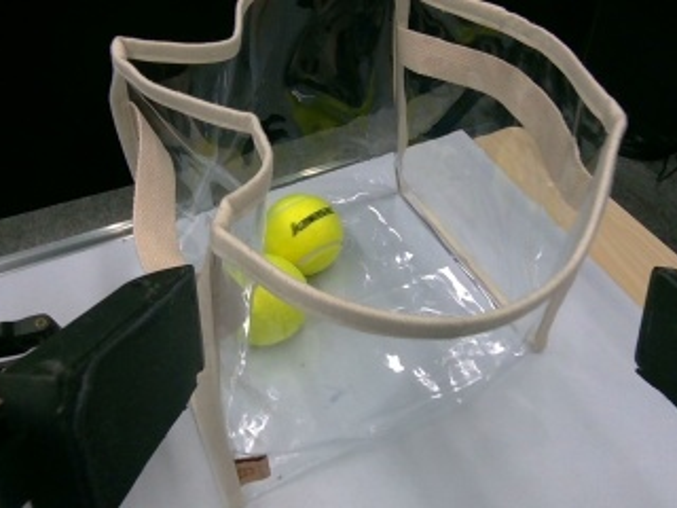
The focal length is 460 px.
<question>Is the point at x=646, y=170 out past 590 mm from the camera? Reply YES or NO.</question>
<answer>YES</answer>
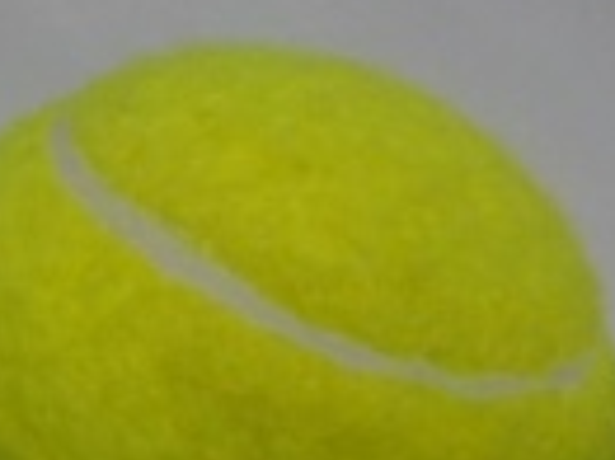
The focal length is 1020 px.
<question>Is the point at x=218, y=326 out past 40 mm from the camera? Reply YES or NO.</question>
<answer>YES</answer>
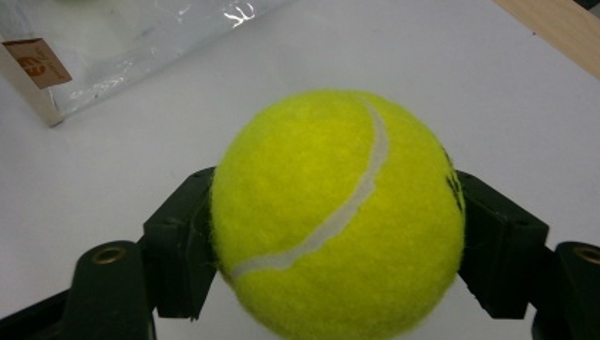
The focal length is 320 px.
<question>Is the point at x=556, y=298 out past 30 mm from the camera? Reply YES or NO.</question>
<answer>YES</answer>
